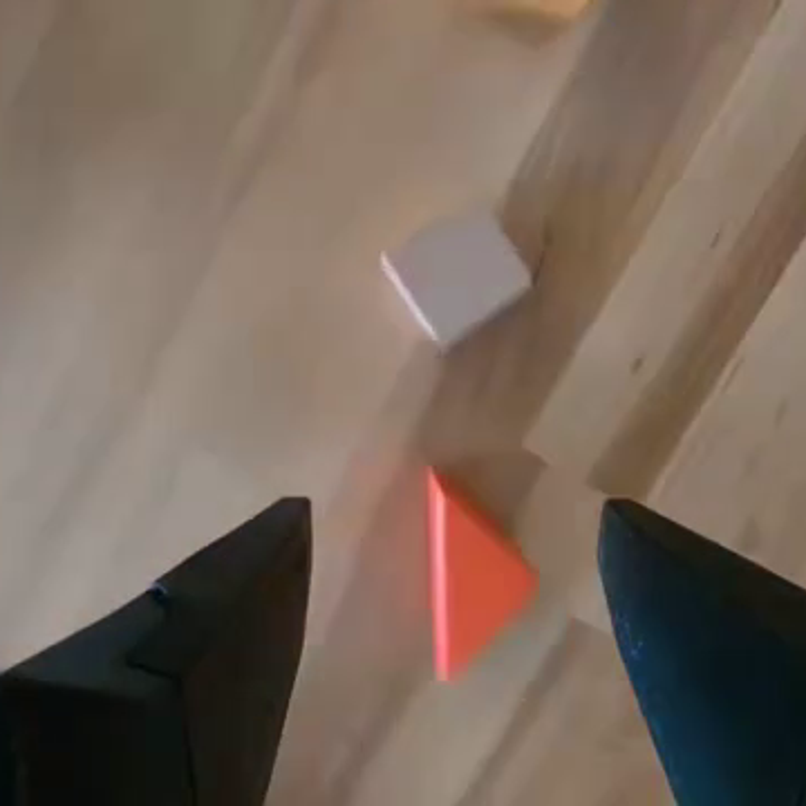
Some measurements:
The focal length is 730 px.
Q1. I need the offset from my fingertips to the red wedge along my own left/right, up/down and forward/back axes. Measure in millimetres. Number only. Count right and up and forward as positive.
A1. (9, -60, 82)

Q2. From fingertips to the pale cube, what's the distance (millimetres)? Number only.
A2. 93

